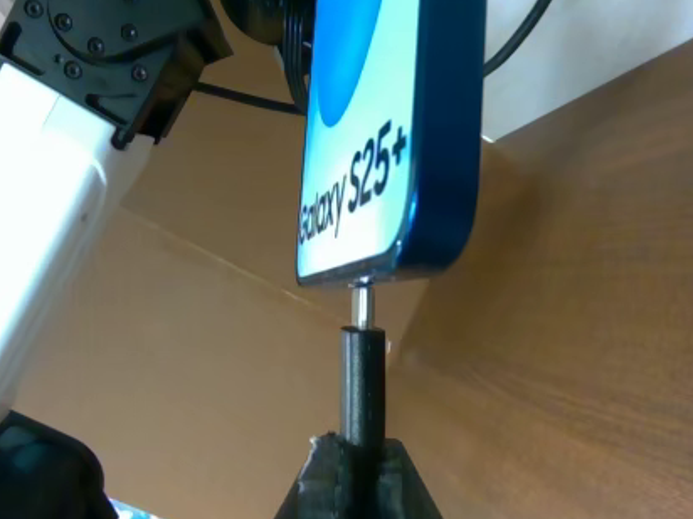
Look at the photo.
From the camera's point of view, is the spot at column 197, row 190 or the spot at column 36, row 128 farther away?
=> the spot at column 197, row 190
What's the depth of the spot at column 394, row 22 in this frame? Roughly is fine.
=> approx. 69 millimetres
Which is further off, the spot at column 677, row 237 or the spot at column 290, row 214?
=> the spot at column 290, row 214
